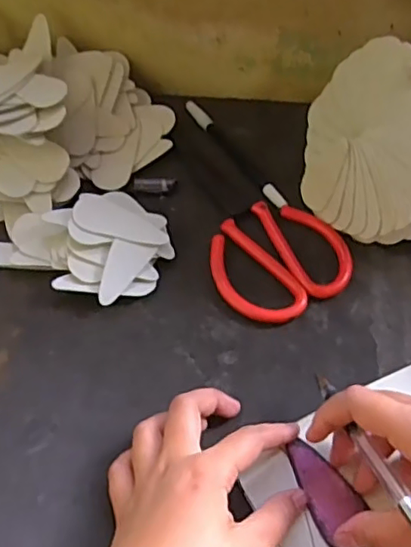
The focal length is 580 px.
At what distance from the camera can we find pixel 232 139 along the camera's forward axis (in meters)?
0.51

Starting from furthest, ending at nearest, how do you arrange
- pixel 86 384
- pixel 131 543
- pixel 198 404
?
1. pixel 86 384
2. pixel 198 404
3. pixel 131 543

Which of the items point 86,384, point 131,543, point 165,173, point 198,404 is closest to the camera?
point 131,543

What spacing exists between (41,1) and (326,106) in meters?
0.26

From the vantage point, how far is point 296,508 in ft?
1.07

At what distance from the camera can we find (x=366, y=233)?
0.42 m

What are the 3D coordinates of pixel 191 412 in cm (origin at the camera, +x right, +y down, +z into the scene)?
(-0.8, 7.9, 33.6)

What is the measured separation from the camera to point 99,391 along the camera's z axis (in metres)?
0.38

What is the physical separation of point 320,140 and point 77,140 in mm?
199

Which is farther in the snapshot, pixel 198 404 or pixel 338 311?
pixel 338 311

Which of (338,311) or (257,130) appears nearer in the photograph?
(338,311)

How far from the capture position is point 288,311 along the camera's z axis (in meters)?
0.41

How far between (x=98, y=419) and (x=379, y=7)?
0.38 m

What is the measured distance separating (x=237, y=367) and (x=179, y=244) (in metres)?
0.11

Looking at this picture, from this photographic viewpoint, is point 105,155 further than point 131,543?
Yes

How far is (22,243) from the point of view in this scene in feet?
1.43

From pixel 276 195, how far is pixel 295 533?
0.25 m

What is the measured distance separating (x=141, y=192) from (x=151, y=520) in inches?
10.41

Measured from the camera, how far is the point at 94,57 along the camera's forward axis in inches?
19.53

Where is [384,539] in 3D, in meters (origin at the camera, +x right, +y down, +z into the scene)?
(0.089, 0.132, 0.293)

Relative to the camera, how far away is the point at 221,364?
39.2 cm

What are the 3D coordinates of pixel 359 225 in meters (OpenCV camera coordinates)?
(0.112, -0.035, 0.422)

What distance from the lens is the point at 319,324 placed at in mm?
406
